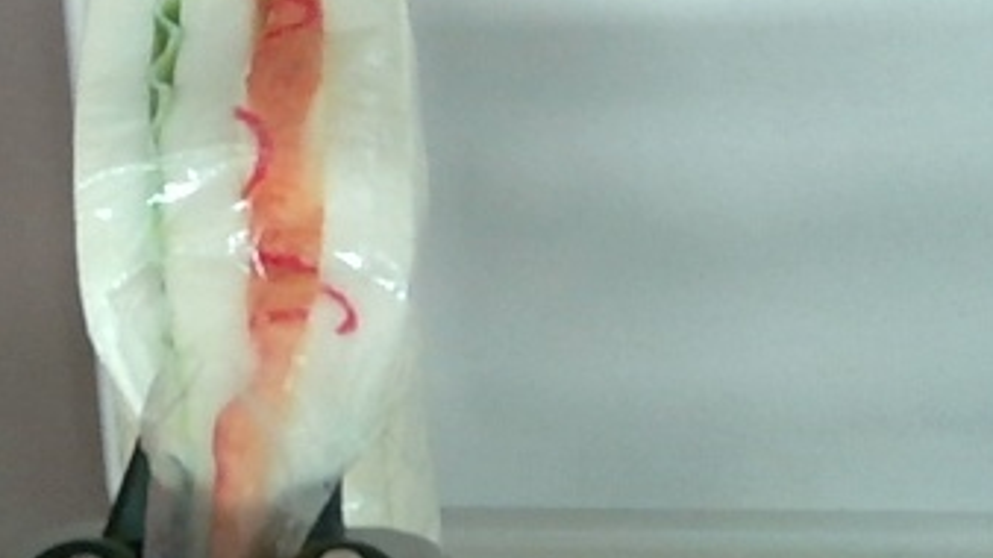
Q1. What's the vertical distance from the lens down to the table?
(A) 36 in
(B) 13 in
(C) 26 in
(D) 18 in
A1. B

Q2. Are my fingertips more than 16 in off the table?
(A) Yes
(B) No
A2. B

